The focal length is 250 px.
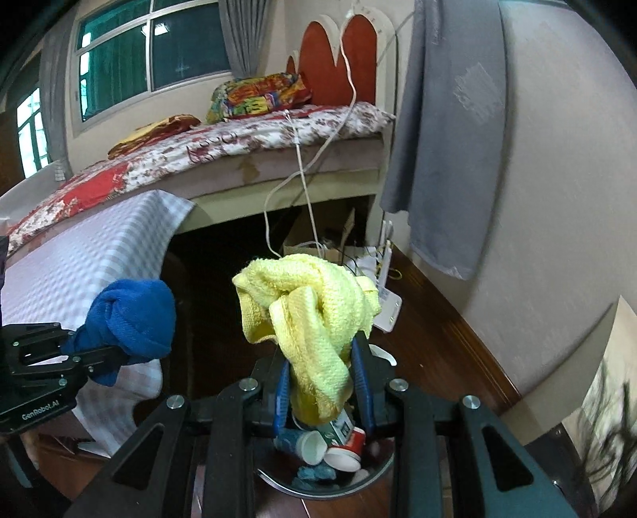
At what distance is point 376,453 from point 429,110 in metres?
0.631

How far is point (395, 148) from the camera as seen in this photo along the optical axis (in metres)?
0.463

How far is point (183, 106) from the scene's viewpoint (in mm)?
1452

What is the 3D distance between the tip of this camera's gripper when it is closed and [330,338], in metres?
0.035

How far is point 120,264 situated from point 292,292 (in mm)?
345

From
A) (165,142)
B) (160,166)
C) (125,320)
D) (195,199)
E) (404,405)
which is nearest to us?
(404,405)

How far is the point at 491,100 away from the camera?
8.80 inches

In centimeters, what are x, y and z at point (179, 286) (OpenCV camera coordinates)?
(-42.2, 3.5, 64.3)

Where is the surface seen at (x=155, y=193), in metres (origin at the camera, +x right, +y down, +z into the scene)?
(-0.415, -0.204, 0.483)

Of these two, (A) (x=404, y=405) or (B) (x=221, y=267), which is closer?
(A) (x=404, y=405)

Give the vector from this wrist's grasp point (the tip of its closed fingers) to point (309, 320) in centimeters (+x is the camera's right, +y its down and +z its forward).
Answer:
(-0.6, -1.9, -3.6)

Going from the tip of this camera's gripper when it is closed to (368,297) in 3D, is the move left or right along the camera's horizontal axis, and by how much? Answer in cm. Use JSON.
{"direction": "right", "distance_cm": 2.4}

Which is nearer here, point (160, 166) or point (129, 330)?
point (129, 330)

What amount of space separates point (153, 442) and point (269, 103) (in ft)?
4.675

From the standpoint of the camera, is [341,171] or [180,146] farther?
[341,171]

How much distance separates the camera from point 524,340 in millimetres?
404

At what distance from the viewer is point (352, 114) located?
603 mm

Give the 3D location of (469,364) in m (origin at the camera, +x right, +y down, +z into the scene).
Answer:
(0.419, 0.252, 0.563)

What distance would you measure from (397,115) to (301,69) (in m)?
0.966

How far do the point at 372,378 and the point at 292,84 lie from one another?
4.866 ft

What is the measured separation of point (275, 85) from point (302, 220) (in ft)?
2.871

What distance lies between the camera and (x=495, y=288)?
47.9 centimetres

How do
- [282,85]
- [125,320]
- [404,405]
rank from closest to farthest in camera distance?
[404,405] < [125,320] < [282,85]

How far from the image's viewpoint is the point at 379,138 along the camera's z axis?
26.17 inches

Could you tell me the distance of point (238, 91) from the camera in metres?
1.043

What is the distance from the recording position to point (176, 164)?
0.502 meters

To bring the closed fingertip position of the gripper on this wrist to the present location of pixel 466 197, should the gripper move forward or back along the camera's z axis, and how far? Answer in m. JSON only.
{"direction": "forward", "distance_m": 0.200}
